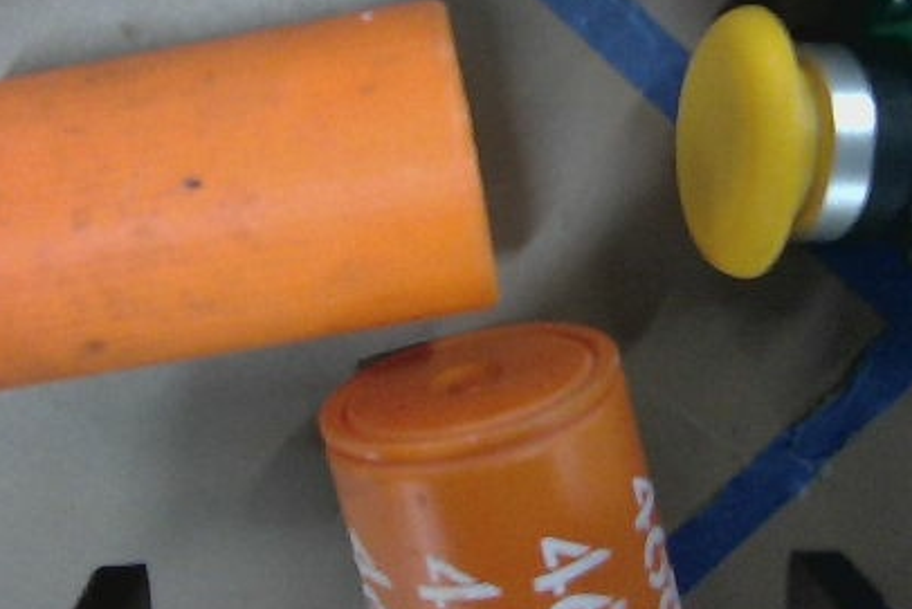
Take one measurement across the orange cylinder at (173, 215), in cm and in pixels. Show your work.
True size: about 4.2 cm
Edge pixels: (144, 54), (198, 353)
Size in pixels = sqrt((198 - 144)^2 + (353 - 54)^2) = 304 px
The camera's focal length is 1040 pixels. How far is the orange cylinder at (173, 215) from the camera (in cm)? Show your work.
Distance = focal length * true size / size in pixels = 1040 * 4.2 / 304 = 14.4 cm
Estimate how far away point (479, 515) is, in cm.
13.6
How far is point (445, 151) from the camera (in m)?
0.129
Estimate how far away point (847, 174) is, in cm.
14.0
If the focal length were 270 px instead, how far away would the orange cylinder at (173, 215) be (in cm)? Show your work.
Distance = focal length * true size / size in pixels = 270 * 4.2 / 304 = 3.7 cm
